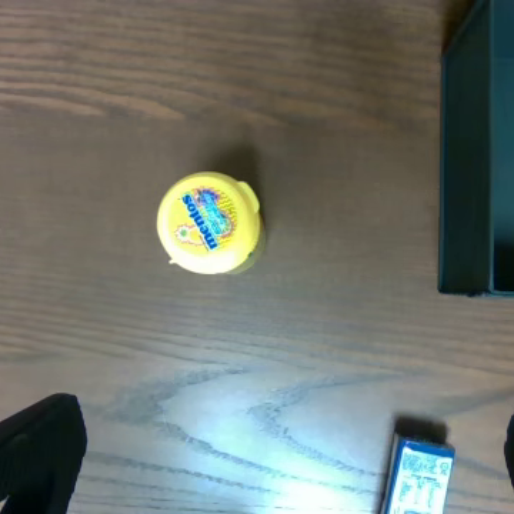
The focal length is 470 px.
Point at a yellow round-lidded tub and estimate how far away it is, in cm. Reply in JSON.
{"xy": [210, 223], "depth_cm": 25.0}
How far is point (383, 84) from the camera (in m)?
0.350
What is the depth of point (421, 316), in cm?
33.9
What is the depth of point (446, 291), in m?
0.329
